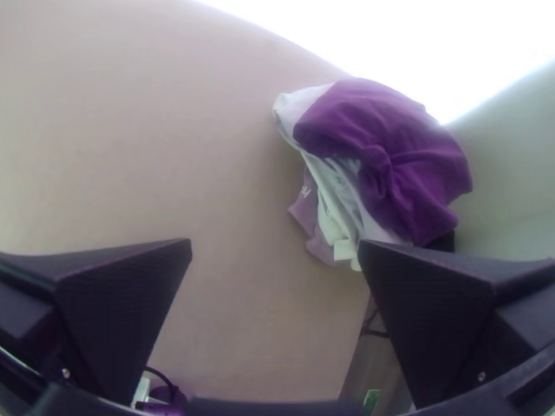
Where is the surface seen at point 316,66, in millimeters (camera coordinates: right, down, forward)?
(80, -287, 497)

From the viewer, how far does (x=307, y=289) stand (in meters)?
0.388

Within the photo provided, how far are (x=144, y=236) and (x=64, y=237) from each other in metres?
0.118

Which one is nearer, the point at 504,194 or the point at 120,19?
the point at 120,19

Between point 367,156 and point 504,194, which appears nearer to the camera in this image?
point 367,156

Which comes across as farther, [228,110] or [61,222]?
[228,110]

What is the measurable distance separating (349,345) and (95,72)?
608mm

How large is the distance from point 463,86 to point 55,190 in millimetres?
981

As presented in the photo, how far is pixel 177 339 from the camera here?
1.010 ft

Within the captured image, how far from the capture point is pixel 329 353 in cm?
37.6

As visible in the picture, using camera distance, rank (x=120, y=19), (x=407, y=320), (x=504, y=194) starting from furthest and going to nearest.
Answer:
(x=504, y=194)
(x=120, y=19)
(x=407, y=320)

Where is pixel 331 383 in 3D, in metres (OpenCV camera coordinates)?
(0.085, 0.285, 0.365)

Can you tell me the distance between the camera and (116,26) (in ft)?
1.165

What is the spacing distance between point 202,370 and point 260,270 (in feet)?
0.547

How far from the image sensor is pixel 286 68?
0.466 m

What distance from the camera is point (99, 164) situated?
315mm

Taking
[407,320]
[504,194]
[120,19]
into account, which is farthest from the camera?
[504,194]

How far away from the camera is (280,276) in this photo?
1.239 ft

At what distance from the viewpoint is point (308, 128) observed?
31.3 centimetres

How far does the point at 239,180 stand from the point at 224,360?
0.257 meters

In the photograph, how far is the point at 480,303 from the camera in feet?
0.143

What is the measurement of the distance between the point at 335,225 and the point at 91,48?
1.664 feet

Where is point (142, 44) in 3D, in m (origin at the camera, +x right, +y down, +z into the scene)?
(-0.240, -0.280, 0.370)
